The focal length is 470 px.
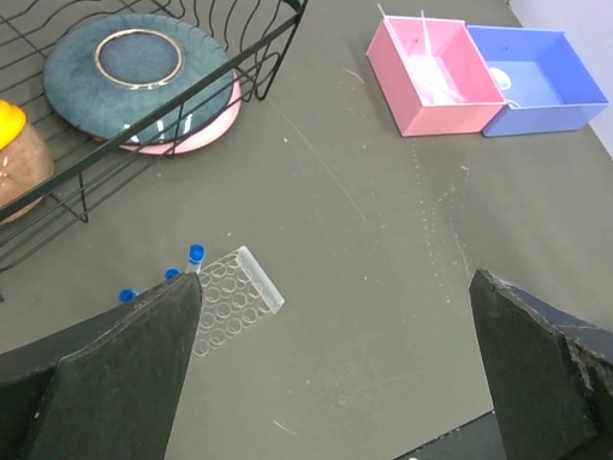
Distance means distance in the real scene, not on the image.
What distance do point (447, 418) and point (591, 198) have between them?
18.29 inches

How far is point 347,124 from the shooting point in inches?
26.24

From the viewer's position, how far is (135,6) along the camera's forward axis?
2.140 feet

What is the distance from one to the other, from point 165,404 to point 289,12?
0.732 meters

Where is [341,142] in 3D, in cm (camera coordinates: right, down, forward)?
(5.0, -12.2, 64.9)

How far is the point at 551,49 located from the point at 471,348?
60.4 cm

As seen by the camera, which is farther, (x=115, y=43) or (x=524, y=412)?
(x=115, y=43)

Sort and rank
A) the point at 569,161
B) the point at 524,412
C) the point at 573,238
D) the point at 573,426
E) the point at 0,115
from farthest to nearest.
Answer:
the point at 569,161
the point at 573,238
the point at 0,115
the point at 524,412
the point at 573,426

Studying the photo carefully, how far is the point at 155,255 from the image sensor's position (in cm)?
51.0

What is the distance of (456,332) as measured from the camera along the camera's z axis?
22.23 inches

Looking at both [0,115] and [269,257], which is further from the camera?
[269,257]

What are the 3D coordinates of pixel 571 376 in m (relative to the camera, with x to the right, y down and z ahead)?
(0.048, 0.027, 0.082)

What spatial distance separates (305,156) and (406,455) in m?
0.374

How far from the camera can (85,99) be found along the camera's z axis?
1.679ft

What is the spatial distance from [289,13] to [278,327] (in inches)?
19.86

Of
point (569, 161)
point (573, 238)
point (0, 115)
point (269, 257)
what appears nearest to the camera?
point (0, 115)

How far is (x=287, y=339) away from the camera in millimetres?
507

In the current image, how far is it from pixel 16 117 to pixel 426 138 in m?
0.516

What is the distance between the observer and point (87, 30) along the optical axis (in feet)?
1.831

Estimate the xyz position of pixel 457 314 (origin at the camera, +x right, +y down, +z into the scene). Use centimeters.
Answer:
(18.8, 10.5, 57.7)

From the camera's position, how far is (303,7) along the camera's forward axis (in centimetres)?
53.2

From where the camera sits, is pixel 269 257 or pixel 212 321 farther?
pixel 269 257

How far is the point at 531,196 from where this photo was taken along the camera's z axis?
0.704 meters
